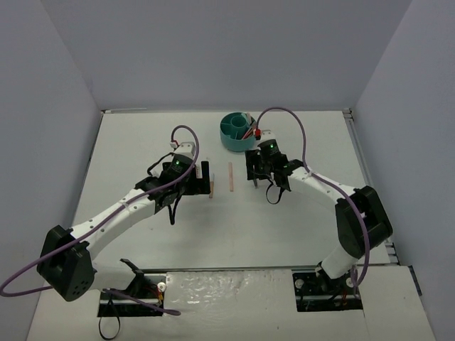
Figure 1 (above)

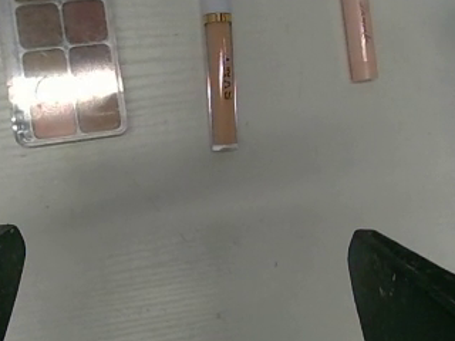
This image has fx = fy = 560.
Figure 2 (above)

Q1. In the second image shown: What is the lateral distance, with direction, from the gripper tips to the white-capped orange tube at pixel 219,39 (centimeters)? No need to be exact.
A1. 1 centimetre right

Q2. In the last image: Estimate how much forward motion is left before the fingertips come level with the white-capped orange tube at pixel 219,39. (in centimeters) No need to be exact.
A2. approximately 14 centimetres

